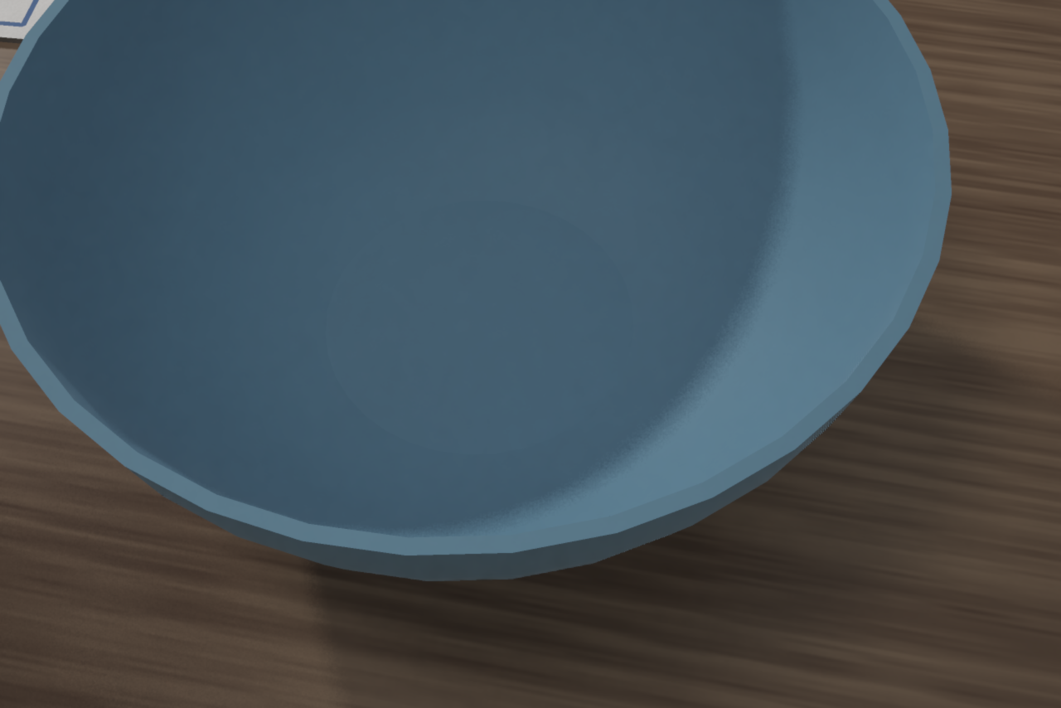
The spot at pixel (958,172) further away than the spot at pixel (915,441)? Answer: yes
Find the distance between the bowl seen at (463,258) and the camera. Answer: 304 mm
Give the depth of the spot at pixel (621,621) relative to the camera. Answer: 255 mm
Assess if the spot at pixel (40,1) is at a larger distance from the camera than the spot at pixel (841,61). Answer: yes
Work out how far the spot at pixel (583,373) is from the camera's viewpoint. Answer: 285 mm
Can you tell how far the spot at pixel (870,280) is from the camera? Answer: 239 mm
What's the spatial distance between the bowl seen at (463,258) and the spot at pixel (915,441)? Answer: 120 mm
